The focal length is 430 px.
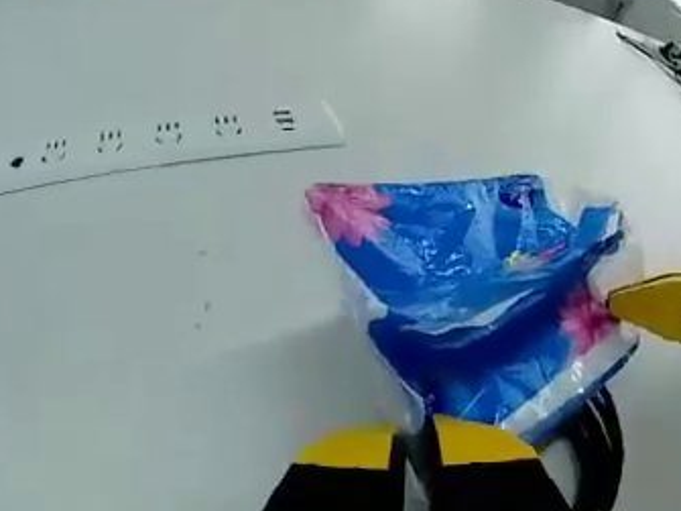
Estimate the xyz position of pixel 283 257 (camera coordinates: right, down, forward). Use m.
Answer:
(-0.030, 0.001, 0.224)

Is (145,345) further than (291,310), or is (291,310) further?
(291,310)

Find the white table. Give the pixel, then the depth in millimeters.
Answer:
[159,338], 182 millimeters

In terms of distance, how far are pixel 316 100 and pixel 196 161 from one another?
0.375 ft

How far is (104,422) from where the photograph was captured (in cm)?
15.2

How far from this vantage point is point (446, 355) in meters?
0.120

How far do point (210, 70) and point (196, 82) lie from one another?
23 mm

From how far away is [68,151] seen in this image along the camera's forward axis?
239 millimetres

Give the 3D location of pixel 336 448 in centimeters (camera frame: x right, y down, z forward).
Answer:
(-0.2, 4.7, 9.8)

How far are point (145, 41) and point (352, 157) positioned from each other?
0.799ft

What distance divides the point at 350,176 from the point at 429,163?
63 mm

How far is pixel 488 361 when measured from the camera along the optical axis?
0.414 ft

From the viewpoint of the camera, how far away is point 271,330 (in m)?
0.196

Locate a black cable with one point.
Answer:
[596,448]

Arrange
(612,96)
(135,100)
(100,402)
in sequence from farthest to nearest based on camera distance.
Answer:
(612,96), (135,100), (100,402)

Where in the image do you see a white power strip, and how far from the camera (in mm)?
[149, 143], 257 mm

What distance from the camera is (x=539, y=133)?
365 mm

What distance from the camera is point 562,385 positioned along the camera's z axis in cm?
13.1

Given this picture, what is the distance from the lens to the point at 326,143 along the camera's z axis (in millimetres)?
289

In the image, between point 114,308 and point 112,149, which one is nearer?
point 114,308
